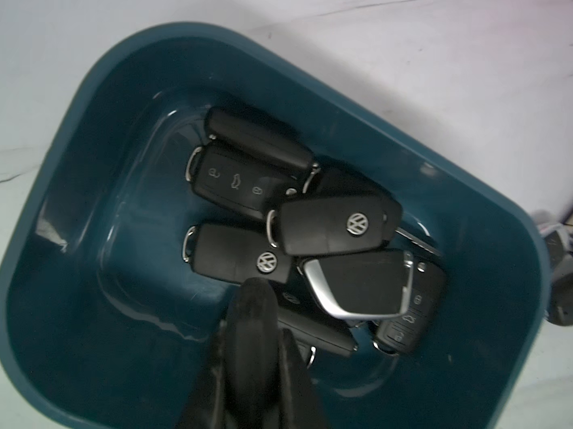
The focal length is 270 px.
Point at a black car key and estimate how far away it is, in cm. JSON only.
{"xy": [232, 254], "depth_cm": 15.8}
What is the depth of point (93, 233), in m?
0.154
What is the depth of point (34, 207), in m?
0.100
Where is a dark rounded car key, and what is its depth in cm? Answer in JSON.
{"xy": [359, 285], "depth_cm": 15.9}
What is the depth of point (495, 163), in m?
0.207
